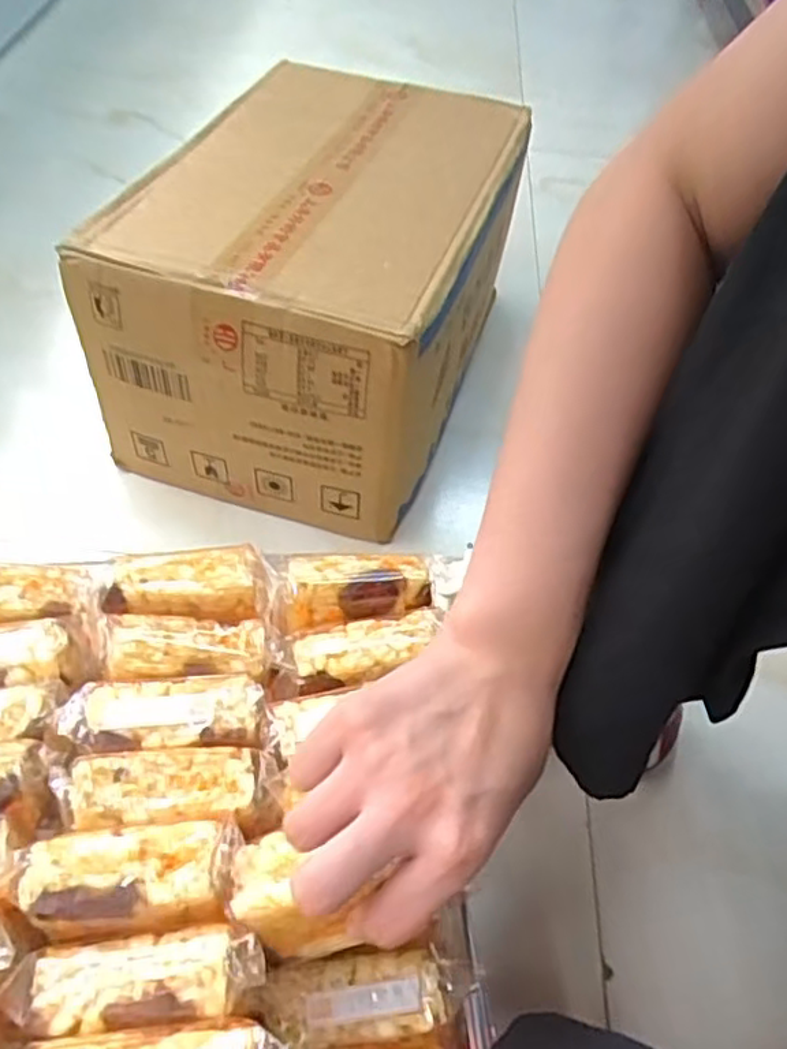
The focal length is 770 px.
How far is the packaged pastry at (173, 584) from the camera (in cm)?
39.9
